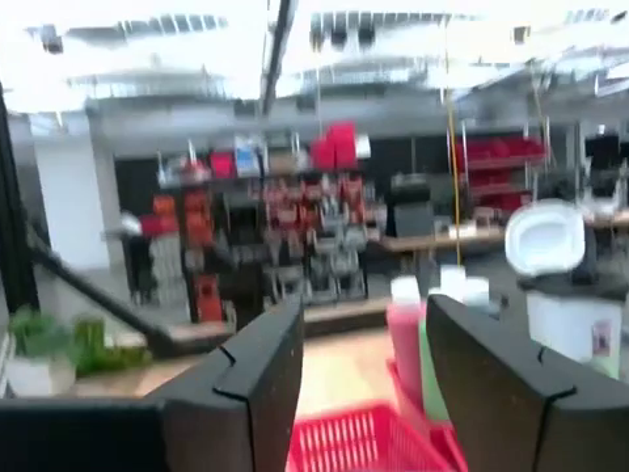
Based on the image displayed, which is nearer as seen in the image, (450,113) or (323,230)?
(323,230)

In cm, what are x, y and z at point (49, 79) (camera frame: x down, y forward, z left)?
(-140.9, 384.9, 238.5)

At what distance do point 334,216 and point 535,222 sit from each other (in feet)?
3.339

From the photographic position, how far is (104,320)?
0.707 m

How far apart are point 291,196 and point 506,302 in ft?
6.826

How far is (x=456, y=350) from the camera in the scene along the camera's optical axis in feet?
0.283

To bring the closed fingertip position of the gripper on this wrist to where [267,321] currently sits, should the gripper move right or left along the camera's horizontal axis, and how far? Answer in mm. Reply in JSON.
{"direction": "left", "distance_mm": 22}

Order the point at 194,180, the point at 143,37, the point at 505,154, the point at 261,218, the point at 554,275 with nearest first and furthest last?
the point at 261,218
the point at 554,275
the point at 194,180
the point at 143,37
the point at 505,154

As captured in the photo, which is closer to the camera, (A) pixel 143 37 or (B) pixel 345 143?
(B) pixel 345 143

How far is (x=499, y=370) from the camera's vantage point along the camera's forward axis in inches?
2.76

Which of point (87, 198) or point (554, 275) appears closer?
point (554, 275)

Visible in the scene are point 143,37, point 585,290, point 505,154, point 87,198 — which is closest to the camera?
point 585,290

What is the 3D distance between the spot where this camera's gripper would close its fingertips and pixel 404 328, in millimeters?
327

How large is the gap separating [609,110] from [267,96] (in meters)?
3.972

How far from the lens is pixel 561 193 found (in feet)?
10.817

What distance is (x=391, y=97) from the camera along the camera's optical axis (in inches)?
191.73

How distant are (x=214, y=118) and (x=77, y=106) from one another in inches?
49.87

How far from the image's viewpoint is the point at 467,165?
4.661 meters

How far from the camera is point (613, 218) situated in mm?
2460

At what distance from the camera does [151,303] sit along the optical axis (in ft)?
11.947

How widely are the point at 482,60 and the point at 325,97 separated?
179.3cm

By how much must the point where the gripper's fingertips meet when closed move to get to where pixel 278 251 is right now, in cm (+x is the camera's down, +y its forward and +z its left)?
(0.2, 50.6, 6.4)

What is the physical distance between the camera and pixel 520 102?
5.005 m

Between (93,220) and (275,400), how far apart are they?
4.626 metres

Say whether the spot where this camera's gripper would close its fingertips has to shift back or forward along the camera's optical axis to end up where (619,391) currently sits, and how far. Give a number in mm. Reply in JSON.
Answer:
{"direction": "back", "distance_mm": 50}

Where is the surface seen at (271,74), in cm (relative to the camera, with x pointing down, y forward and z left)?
(-160.8, 424.3, 42.1)

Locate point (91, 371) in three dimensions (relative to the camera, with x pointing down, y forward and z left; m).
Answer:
(0.226, 0.710, 0.372)
